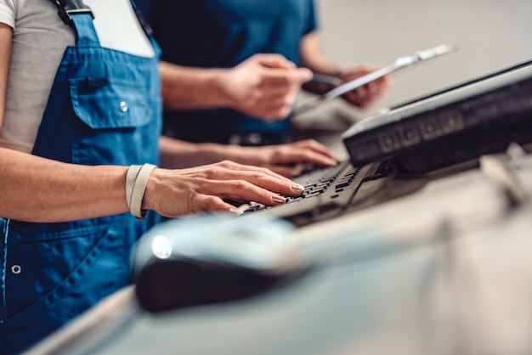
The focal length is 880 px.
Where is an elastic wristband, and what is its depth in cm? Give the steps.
Position in the image: (137, 188)
Endpoints: (134, 216), (139, 166)
Size in pixels = √((139 - 134)² + (216 - 166)²) = 50 px
True size ≈ 5.4 cm
Depth = focal length · true size / size in pixels = 880 · 5.4 / 50 = 95.0 cm
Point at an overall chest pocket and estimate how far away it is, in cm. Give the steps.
Position in the image: (113, 121)
Endpoints: (70, 89), (155, 154)
Size in pixels = √((155 - 70)² + (154 - 89)²) = 107 px
True size ≈ 13.2 cm
Depth = focal length · true size / size in pixels = 880 · 13.2 / 107 = 108.6 cm
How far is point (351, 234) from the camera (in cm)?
74.3
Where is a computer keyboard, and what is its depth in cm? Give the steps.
Position in the image: (318, 193)
Endpoints: (243, 213), (368, 168)
Size in pixels = √((368 - 243)² + (213 - 168)²) = 133 px
True size ≈ 13.7 cm
Depth = focal length · true size / size in pixels = 880 · 13.7 / 133 = 90.6 cm
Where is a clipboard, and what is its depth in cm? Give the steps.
Position in the image: (376, 75)
Endpoints: (292, 112), (455, 46)
Size in pixels = √((455 - 292)² + (112 - 46)²) = 176 px
True size ≈ 29.3 cm
Depth = focal length · true size / size in pixels = 880 · 29.3 / 176 = 146.5 cm
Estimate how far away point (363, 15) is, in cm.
195.9
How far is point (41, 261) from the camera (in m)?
1.05
